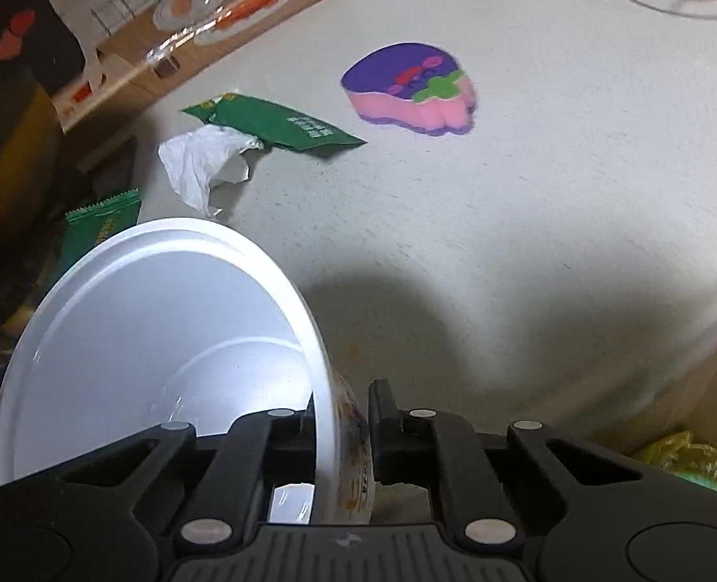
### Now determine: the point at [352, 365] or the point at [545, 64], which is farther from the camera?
I think the point at [545, 64].

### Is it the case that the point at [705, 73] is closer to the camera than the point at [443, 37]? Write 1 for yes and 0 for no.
1

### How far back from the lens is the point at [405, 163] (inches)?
12.3 in, roughly.

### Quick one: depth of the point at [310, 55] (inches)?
18.4 in from the camera.

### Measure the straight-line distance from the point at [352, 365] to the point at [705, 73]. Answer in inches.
Roughly 12.1 in.

